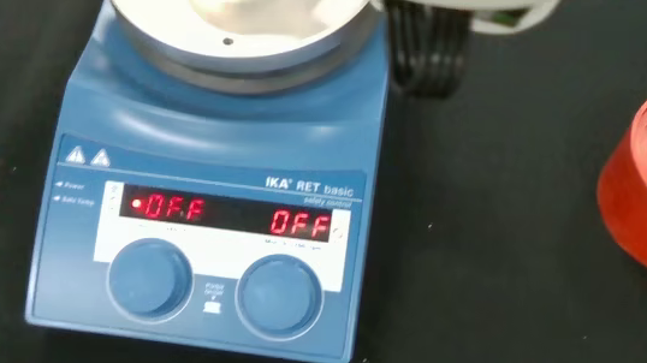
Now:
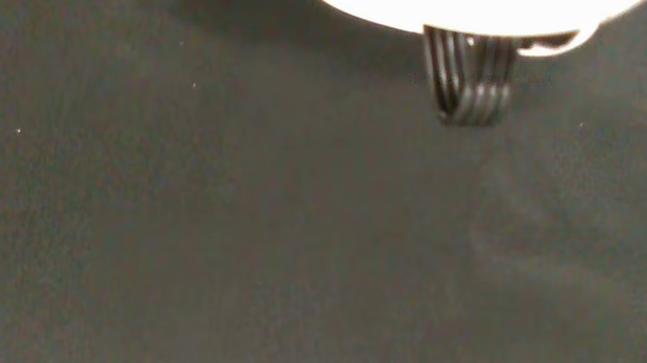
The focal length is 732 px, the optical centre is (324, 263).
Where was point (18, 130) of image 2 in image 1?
out of view
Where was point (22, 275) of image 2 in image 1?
out of view
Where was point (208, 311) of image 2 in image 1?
out of view
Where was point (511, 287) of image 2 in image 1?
out of view
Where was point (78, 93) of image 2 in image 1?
out of view
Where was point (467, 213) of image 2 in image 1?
out of view
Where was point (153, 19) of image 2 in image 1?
out of view
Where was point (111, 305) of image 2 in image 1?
out of view
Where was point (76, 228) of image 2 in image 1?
out of view
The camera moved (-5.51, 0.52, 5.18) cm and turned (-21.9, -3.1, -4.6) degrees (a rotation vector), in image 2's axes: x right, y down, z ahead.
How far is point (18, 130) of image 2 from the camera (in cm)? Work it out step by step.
Match in image 1: out of view, so can't triangulate
Depth ≈ 31.7 cm
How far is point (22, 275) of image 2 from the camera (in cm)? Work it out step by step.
Match in image 1: out of view, so can't triangulate
Depth ≈ 31.4 cm
